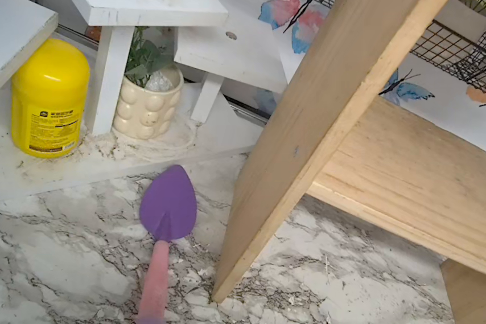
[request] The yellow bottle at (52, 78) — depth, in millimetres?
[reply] The yellow bottle at (52, 78) is at a depth of 383 millimetres.
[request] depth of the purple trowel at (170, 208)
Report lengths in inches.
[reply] The distance between the lens and the purple trowel at (170, 208) is 19 inches.
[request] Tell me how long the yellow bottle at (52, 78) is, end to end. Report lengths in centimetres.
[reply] From one end to the other, the yellow bottle at (52, 78) is roughly 13 centimetres.
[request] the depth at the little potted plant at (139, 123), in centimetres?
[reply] The distance from the camera to the little potted plant at (139, 123) is 51 centimetres.
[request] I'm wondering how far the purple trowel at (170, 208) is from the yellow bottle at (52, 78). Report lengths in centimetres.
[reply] The Euclidean distance from the yellow bottle at (52, 78) to the purple trowel at (170, 208) measures 20 centimetres.
